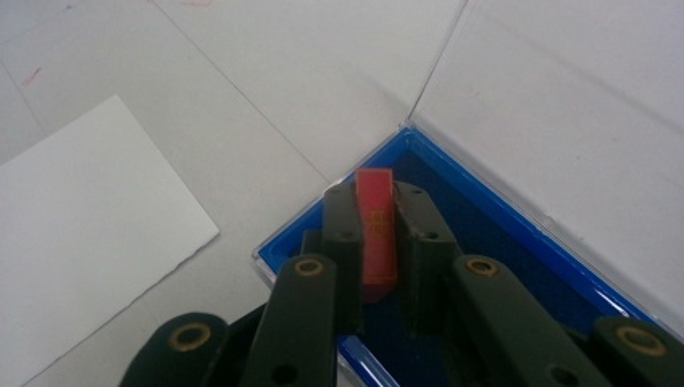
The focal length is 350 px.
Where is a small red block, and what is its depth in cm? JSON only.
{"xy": [376, 233], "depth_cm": 9.5}
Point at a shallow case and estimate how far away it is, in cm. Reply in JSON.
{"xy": [492, 233], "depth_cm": 13.1}
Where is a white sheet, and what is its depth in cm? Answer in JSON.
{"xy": [81, 218], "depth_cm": 16.1}
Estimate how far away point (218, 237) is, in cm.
15.3
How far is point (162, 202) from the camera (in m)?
0.161
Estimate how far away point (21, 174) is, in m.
0.173
